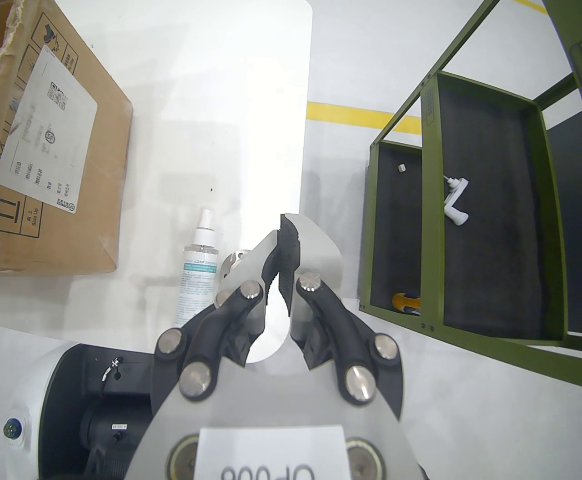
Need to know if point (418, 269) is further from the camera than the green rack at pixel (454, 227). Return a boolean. True
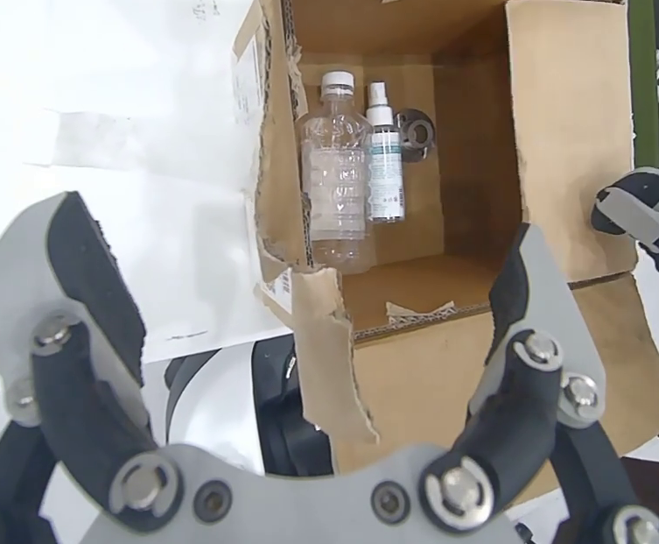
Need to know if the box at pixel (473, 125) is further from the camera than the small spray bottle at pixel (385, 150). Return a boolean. True
